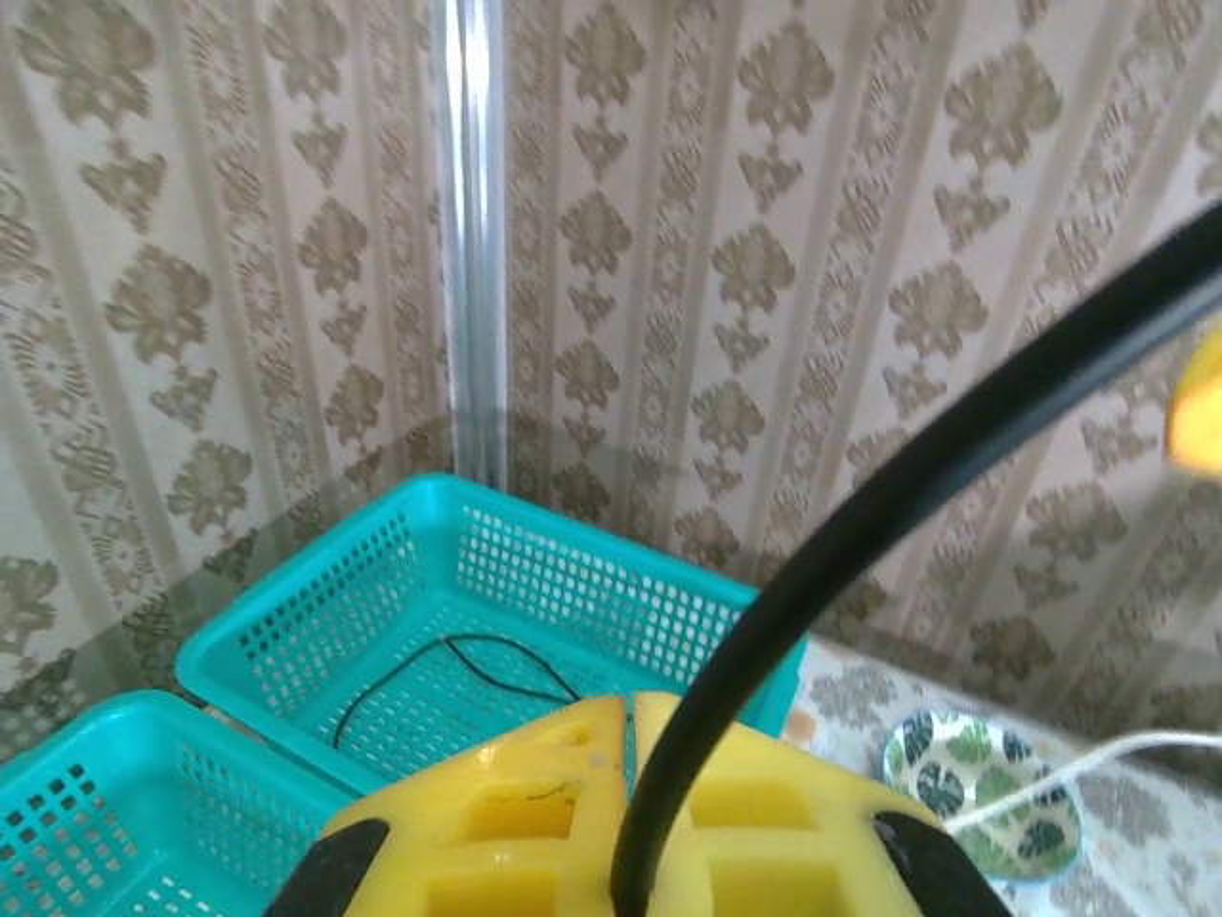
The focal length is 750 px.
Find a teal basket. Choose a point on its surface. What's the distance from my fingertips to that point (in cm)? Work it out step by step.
Where the fingertips would meet: pixel (631, 732), depth ≈ 9.4 cm
Teal basket: pixel (443, 558), depth ≈ 65.3 cm
Ahead = object depth - fingertip depth = 65.3 - 9.4 = 55.9 cm
Right of the fingertips ≈ -15.4 cm
Down from the fingertips ≈ 5.3 cm
Distance = √(ahead² + right² + down²) = √(55.9² + (-15.4)² + 5.3²) = 58.2 cm
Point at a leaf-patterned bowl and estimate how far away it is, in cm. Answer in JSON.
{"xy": [948, 759], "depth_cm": 53.0}
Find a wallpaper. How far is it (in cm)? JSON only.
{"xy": [795, 214], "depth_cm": 55.0}
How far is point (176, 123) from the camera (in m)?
0.423
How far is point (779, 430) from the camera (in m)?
0.641
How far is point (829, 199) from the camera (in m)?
0.534
